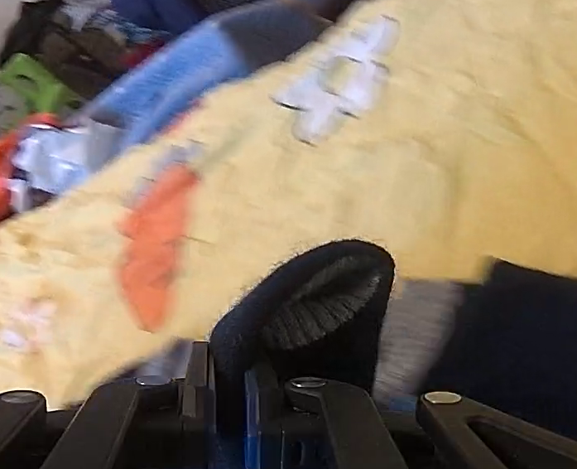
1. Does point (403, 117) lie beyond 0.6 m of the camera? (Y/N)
N
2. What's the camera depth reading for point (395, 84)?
0.380 m
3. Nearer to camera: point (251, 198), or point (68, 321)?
point (251, 198)
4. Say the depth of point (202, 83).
0.689 m
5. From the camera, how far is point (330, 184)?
0.374 m
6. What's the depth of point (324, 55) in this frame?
0.466 m
